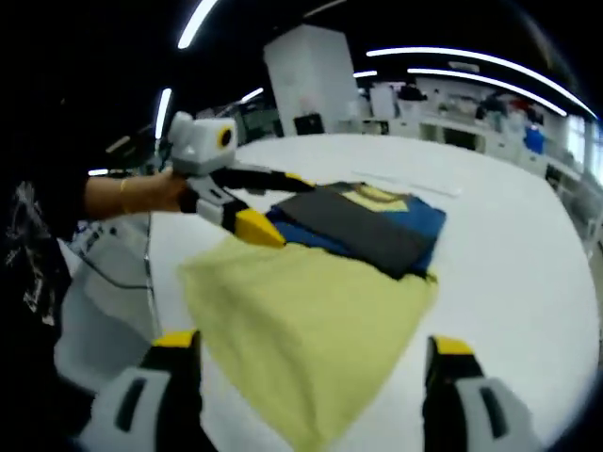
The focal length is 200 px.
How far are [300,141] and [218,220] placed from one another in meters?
1.183

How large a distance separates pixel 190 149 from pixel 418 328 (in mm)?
310

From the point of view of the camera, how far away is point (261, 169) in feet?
0.821

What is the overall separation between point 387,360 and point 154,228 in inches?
31.47

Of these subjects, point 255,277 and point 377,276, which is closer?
point 377,276

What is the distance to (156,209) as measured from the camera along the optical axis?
0.207m

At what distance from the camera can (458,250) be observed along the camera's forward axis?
0.234 m

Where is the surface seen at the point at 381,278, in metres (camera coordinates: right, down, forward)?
(0.088, 0.042, 0.230)

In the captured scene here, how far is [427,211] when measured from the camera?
1.014 ft

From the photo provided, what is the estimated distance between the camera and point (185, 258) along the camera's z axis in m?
0.361

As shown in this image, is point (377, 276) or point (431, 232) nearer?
point (377, 276)

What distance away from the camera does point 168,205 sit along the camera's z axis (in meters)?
0.209

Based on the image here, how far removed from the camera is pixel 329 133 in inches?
102.75

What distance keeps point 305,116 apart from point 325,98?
441 mm

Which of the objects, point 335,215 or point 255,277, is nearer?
point 255,277

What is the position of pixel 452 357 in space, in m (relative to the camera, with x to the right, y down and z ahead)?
(0.069, 0.054, 0.065)

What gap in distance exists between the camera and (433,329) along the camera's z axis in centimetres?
16.3
